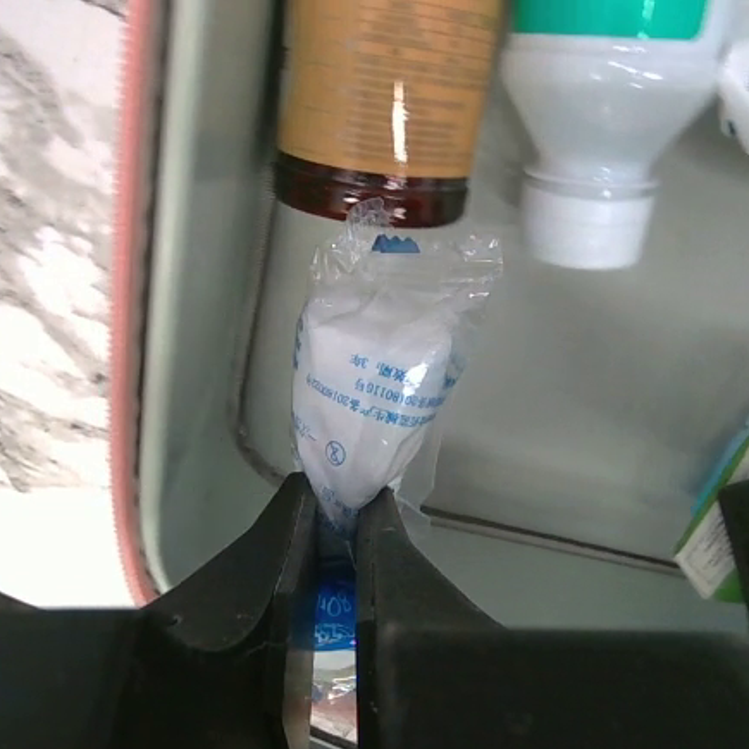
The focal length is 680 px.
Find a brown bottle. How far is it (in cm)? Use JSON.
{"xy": [388, 69], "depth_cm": 12.9}
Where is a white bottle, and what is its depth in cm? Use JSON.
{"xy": [610, 74], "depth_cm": 12.6}
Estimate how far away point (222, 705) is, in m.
0.063
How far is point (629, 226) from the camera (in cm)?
14.8
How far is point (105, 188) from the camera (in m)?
0.190
